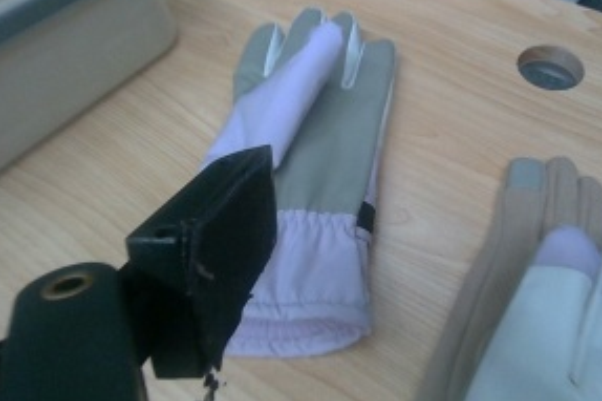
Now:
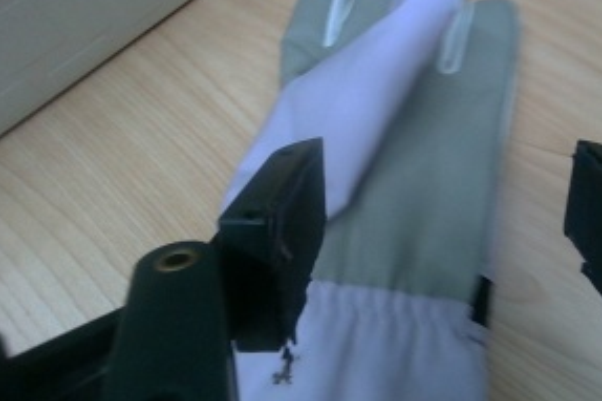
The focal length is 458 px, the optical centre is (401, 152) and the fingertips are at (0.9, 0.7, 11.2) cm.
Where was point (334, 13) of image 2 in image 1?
[270, 55]
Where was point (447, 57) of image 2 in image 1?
[346, 79]
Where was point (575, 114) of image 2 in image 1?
[436, 111]
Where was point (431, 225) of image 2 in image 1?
[333, 176]
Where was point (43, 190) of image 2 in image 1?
[61, 186]
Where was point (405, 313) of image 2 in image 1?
[315, 222]
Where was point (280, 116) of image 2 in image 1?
[232, 123]
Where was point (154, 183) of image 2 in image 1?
[145, 175]
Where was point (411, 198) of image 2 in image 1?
[320, 162]
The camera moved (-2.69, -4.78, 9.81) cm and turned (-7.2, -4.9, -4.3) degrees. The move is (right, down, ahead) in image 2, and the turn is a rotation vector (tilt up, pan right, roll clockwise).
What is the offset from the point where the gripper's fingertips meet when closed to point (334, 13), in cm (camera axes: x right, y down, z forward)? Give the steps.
Match in image 1: (270, 55)
Lens distortion: small
Corrected for the turn = (270, 55) rotated by (7.2, 4.9, 4.3) degrees = (317, -13)
Shift in y = -13 - 13 = -26 px
Pixels from centre = -13 - 152 = -165 px
Depth = (focal length * move down - pixels from centre * move ahead) / shift = (458 * (-4.78) - (-165) * 9.81) / (-26) = (-2189.24 - (-1618.65)) / (-26) = -570.59 / (-26) = 21.9 cm
Right of the camera = (x - centre x) * depth / focal length = (334 - 401) * 21.9 / 458 = -3.2 cm
Down from the camera = (y - centre y) * depth / focal length = (13 - 152) * 21.9 / 458 = -6.6 cm
From the fingertips = (right, down, depth) - fingertips = (-3.2, -6.6, 21.9) - (0.9, 0.7, 11.2) = (-4.1, -7.3, 10.7) cm
Would the fingertips close on that exact spot? no
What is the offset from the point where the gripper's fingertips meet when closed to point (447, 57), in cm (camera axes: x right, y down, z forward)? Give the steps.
Match in image 1: (346, 79)
Lens distortion: small
Corrected for the turn = (346, 79) rotated by (7.2, 4.9, 4.3) degrees = (392, 17)
Shift in x = 392 - 447 = -55 px
Pixels from centre = 392 - 401 = -9 px
Depth = (focal length * move right - pixels from centre * move ahead) / shift = (458 * (-2.69) - (-9) * 9.81) / (-55) = (-1232.02 - (-88.29)) / (-55) = -1143.73 / (-55) = 20.8 cm
Right of the camera = (x - centre x) * depth / focal length = (447 - 401) * 20.8 / 458 = 2.1 cm
Down from the camera = (y - centre y) * depth / focal length = (57 - 152) * 20.8 / 458 = -4.3 cm
From the fingertips = (right, down, depth) - fingertips = (2.1, -4.3, 20.8) - (0.9, 0.7, 11.2) = (1.2, -5.0, 9.6) cm
Would the fingertips close on that exact spot? no
